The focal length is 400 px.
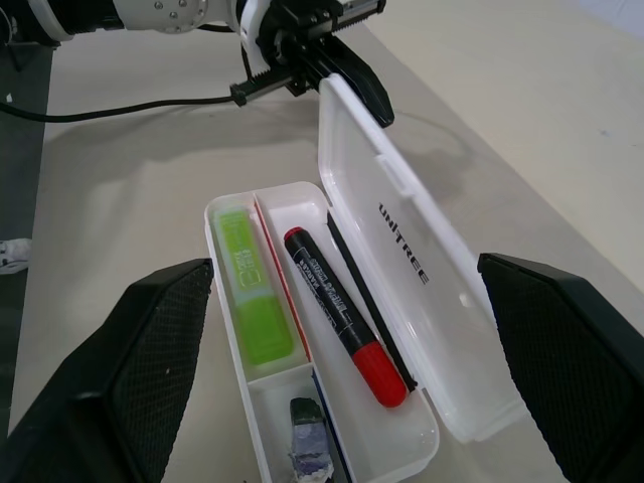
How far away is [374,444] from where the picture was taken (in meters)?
0.201

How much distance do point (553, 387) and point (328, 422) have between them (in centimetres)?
15.2

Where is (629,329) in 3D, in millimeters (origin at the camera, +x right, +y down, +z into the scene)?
(50, 14, 63)

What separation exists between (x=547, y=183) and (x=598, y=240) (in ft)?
0.222

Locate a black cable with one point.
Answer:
(122,110)

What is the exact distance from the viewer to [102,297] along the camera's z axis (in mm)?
248

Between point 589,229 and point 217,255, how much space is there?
290 millimetres

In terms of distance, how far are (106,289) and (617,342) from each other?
0.264m

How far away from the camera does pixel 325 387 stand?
8.69 inches

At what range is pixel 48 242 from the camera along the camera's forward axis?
0.877ft

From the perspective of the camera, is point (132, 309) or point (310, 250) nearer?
point (132, 309)

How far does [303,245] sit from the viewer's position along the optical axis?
0.870ft

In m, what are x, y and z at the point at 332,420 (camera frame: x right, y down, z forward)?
(0.008, 0.090, 0.199)

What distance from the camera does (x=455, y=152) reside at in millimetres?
370

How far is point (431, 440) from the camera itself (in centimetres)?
20.3

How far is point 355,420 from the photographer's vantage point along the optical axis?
209 mm

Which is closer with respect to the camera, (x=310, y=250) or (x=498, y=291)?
(x=498, y=291)

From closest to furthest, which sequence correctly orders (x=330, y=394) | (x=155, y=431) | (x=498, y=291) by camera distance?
(x=155, y=431) < (x=498, y=291) < (x=330, y=394)
